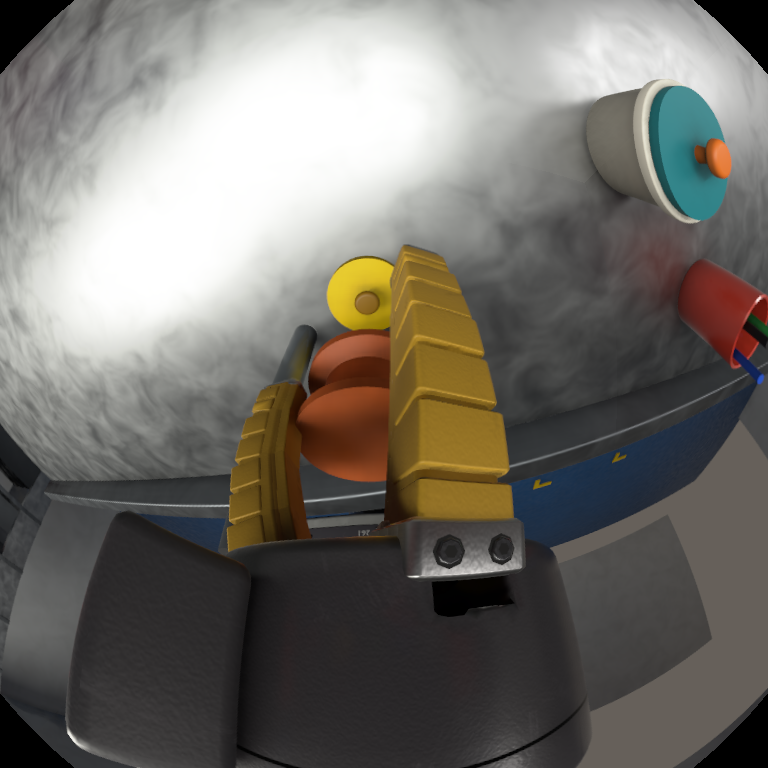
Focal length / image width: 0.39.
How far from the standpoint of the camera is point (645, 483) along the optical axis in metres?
2.48

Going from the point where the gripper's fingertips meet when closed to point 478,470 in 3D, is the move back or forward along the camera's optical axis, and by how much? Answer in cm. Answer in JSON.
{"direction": "back", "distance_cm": 9.7}

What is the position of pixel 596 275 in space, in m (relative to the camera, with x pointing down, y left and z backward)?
(-0.096, -0.188, -0.204)

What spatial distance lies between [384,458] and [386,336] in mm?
60

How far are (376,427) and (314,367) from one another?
0.166 ft

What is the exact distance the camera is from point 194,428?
1.019ft

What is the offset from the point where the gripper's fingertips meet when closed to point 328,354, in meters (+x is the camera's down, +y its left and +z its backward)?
(-0.010, 0.026, -0.007)

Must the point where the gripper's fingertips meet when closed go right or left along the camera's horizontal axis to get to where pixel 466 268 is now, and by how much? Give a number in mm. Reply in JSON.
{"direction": "right", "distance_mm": 64}

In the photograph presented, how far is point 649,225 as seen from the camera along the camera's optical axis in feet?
0.55

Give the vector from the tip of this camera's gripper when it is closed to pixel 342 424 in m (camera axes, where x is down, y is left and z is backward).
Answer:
(0.023, 0.016, 0.015)

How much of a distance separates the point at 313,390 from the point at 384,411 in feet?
0.19

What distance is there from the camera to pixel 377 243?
0.19 metres

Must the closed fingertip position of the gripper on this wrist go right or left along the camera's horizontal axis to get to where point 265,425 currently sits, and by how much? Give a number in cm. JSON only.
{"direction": "left", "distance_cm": 4.8}

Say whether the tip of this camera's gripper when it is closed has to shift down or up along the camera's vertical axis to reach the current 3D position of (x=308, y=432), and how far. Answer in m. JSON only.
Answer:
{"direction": "down", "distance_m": 0.027}

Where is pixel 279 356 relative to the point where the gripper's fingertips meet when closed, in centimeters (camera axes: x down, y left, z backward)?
(-1.9, 9.0, -11.1)

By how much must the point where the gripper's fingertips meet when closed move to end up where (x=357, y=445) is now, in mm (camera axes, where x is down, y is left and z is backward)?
(34, 10, 6)

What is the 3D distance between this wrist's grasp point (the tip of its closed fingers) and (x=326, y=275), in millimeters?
109

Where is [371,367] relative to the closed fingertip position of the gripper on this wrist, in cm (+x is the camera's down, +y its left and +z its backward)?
(-0.2, 0.4, 0.2)

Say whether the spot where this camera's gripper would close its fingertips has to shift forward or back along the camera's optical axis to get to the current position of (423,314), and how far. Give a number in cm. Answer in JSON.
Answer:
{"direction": "back", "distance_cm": 7.7}

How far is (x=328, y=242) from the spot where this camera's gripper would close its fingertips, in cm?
11.4
